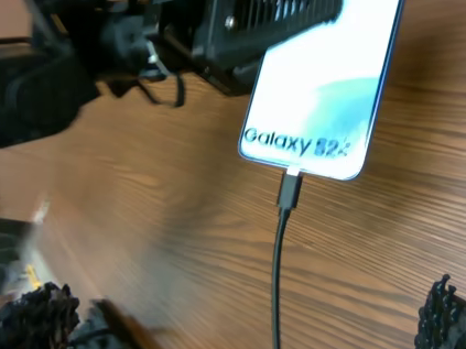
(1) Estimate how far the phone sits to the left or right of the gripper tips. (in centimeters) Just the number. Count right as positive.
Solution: 4
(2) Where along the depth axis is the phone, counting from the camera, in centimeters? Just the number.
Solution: 20
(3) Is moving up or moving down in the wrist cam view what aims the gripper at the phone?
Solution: up
